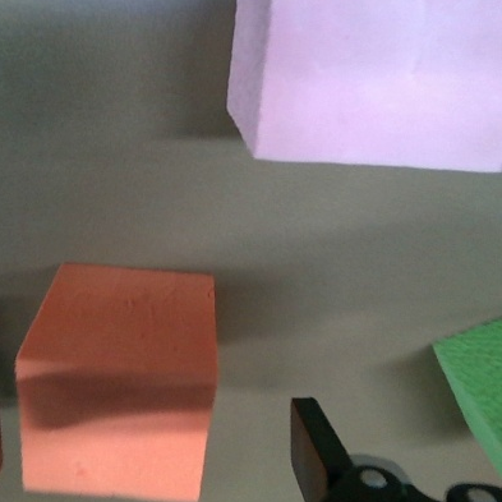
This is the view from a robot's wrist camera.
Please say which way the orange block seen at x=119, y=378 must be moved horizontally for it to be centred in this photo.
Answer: Right
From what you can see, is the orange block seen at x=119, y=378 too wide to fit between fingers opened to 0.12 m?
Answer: No
